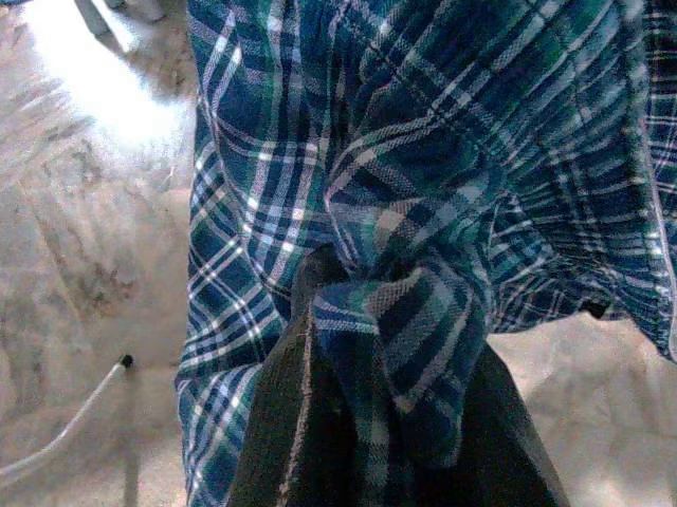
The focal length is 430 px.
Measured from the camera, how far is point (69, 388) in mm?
872

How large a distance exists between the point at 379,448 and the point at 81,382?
1004 mm

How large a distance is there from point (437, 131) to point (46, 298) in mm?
1176

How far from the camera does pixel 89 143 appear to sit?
1.305 m

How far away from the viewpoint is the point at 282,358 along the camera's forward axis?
64 mm

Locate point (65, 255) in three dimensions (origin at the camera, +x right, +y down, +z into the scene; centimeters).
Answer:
(-68.8, 0.5, 106.5)

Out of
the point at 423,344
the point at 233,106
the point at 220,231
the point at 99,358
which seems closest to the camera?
the point at 423,344

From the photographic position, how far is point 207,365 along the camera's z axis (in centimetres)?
13.0

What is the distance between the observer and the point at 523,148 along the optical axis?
7.5 centimetres

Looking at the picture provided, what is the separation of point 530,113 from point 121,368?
0.958 meters

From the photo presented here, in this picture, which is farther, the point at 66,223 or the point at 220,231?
the point at 66,223

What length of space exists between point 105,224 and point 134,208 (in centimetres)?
8.3

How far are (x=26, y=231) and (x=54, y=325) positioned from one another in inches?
13.48

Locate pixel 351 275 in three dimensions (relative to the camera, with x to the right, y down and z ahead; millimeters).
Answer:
(2, 4, 71)

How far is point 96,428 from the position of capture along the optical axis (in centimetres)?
81.9

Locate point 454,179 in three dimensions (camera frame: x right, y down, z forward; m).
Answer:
(0.018, -0.012, 0.070)

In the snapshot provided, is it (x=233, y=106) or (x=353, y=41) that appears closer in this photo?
(x=353, y=41)

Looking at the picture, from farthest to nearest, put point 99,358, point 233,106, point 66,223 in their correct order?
1. point 66,223
2. point 99,358
3. point 233,106

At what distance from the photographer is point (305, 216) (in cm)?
10.4

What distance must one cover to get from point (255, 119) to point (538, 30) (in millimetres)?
62

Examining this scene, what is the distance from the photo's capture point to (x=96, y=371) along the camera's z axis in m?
0.881

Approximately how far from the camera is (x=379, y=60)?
2.80 inches

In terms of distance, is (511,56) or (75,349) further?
(75,349)
